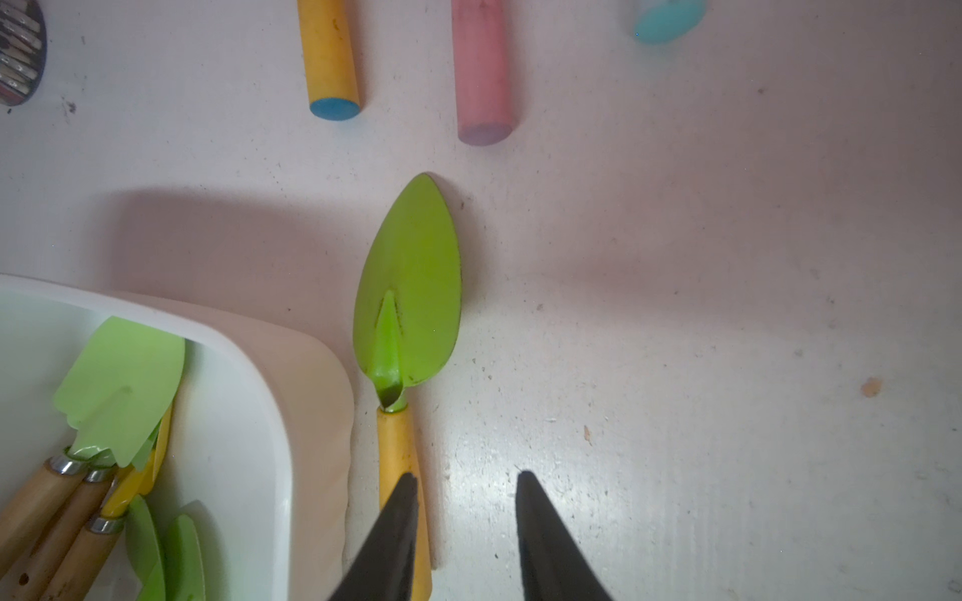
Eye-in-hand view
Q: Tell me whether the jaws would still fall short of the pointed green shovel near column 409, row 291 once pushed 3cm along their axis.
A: Yes.
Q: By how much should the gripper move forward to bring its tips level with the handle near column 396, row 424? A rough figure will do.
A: 6cm.
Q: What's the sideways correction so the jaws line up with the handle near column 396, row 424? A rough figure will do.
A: Left by 3cm.
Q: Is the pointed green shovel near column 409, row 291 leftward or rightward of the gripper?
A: Left.
